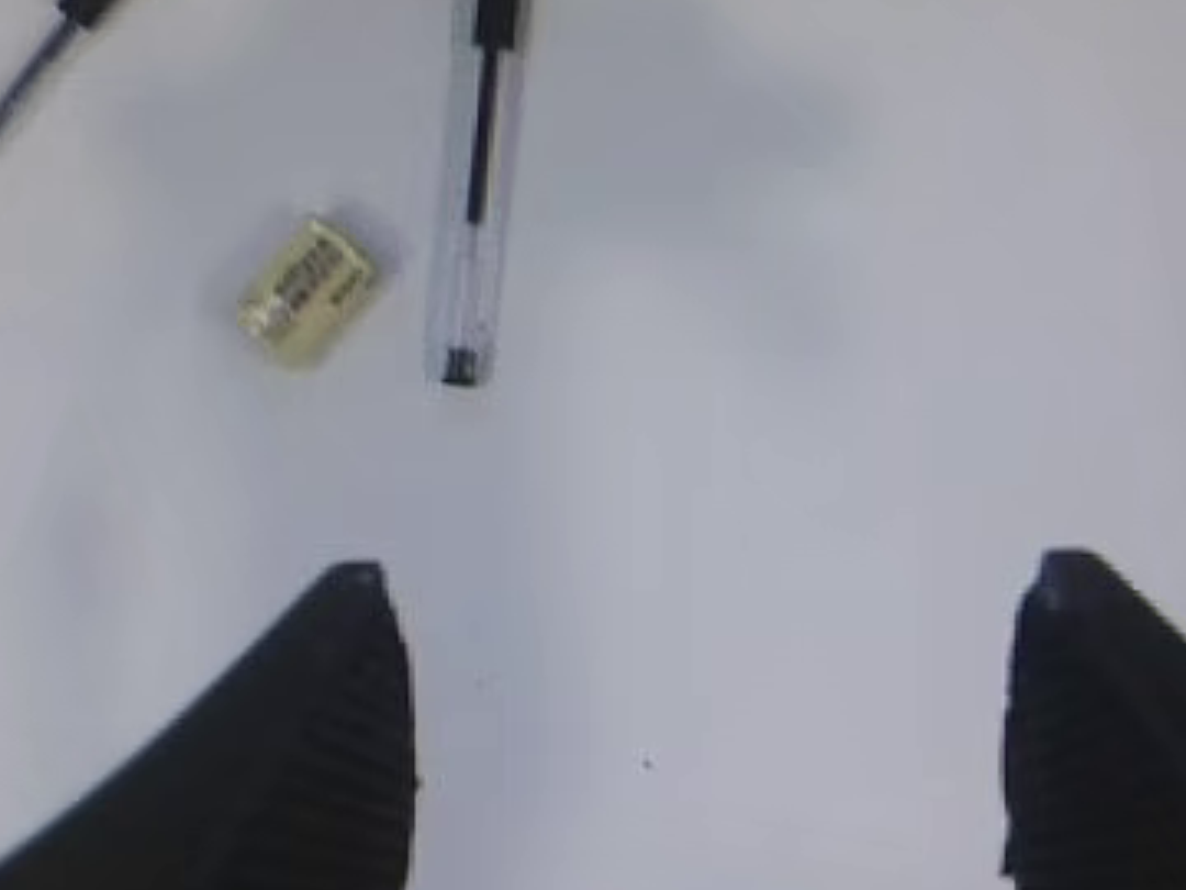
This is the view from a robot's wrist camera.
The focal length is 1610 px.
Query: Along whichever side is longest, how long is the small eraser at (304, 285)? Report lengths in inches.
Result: 1.3 inches.
